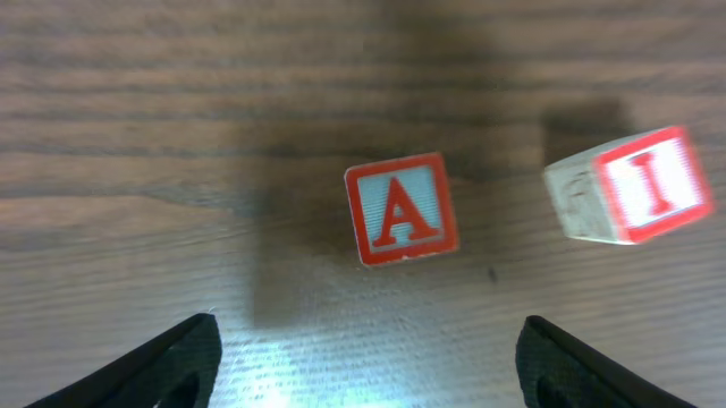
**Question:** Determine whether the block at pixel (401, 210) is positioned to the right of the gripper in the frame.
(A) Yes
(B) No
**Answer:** A

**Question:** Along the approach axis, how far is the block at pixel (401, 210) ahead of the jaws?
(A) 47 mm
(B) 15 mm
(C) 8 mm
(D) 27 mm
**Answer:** D

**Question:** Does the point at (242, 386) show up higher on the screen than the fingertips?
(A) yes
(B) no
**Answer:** B

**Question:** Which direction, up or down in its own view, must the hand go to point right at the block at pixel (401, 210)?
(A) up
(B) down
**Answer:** A

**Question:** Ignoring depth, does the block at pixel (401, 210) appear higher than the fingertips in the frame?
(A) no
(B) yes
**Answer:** B

